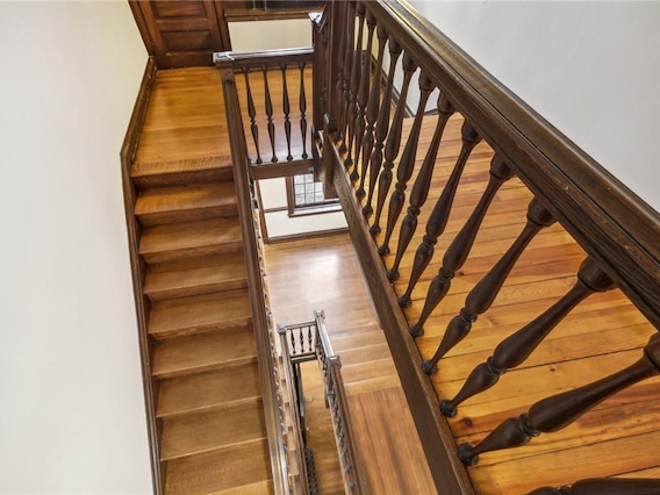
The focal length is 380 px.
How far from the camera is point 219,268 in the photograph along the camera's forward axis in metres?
2.74

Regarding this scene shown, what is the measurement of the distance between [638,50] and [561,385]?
127cm

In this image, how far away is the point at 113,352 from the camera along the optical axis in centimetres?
190

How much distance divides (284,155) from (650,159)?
2.24 m

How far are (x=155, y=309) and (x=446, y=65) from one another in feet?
8.10

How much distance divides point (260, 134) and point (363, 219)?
2013mm

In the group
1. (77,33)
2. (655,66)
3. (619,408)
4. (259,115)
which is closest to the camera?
(619,408)

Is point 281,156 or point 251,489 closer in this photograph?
point 251,489

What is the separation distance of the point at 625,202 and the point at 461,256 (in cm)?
38

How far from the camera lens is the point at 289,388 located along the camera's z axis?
355cm

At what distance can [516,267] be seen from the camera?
1487mm

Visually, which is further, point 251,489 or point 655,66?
point 251,489

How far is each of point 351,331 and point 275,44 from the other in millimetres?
3533

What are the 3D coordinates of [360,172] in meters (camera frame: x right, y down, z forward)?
(0.15, -0.36, 1.84)

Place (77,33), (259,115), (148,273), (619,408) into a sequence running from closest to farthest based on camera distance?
1. (619,408)
2. (77,33)
3. (148,273)
4. (259,115)

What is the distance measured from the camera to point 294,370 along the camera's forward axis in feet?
14.5

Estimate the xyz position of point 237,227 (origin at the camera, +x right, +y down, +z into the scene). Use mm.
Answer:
(-700, -153, 2821)

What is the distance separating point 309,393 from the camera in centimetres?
484

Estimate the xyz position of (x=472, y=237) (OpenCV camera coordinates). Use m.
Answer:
(0.30, -0.02, 0.82)

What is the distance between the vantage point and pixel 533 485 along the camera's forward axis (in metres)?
0.94

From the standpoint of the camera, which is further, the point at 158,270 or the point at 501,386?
the point at 158,270

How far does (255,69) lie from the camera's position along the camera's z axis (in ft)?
8.32

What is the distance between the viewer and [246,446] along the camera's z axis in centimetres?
231
